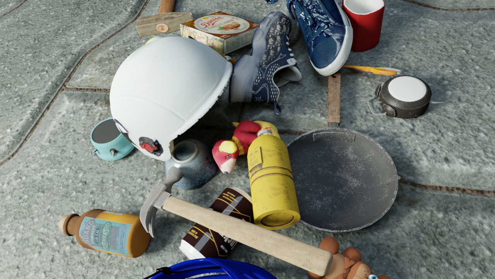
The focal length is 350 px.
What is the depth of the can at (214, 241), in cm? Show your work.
Opposite edges: (246, 193), (189, 259)
True size across the line of sight ≈ 14.0 cm
Size in pixels = √((246 - 189)² + (259 - 193)²) = 87 px
Depth = focal length × true size / size in pixels = 350 × 14.0 / 87 = 56.3 cm
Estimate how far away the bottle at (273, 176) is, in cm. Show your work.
Opposite edges: (266, 134), (278, 229)
True size across the line of sight ≈ 15.4 cm
Size in pixels = √((278 - 266)² + (229 - 134)²) = 96 px
Depth = focal length × true size / size in pixels = 350 × 15.4 / 96 = 56.1 cm
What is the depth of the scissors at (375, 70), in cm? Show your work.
Opposite edges: (342, 67), (400, 72)
True size across the line of sight ≈ 12.5 cm
Size in pixels = √((400 - 342)² + (72 - 67)²) = 58 px
Depth = focal length × true size / size in pixels = 350 × 12.5 / 58 = 75.4 cm
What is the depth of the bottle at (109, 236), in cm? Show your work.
Opposite edges: (58, 221), (150, 239)
True size across the line of sight ≈ 15.9 cm
Size in pixels = √((150 - 58)² + (239 - 221)²) = 94 px
Depth = focal length × true size / size in pixels = 350 × 15.9 / 94 = 59.2 cm
